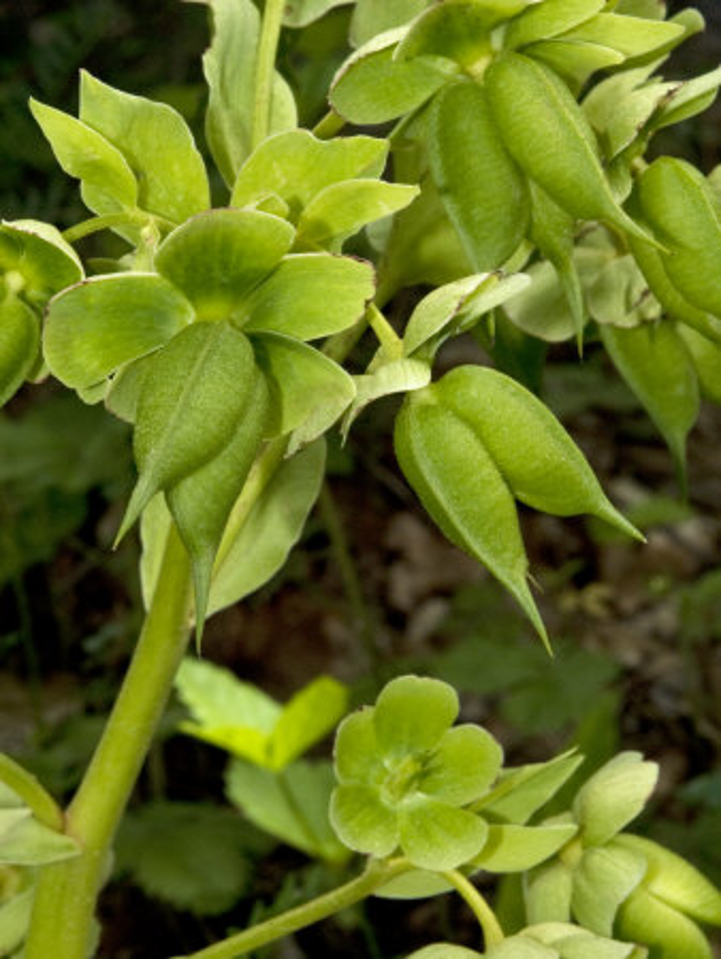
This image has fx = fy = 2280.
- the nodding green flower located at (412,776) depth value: 231 mm
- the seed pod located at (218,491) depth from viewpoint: 188 mm
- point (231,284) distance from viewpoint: 193 mm
